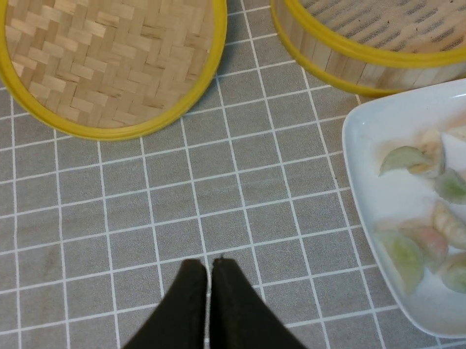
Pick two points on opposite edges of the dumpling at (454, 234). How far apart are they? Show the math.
Physical size ≈ 2.2 cm
Edges: (448, 243), (463, 223)
Apparent size = √((463 - 448)² + (243 - 223)²) = 25 px
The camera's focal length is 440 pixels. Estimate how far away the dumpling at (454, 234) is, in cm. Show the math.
Distance = focal length × physical size / apparent size = 440 × 2.2 / 25 = 38.7 cm
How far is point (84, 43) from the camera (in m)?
0.503
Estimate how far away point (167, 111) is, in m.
0.475
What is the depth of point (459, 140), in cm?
44.4
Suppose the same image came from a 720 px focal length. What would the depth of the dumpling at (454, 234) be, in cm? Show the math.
Distance = focal length × physical size / apparent size = 720 × 2.2 / 25 = 63.4 cm
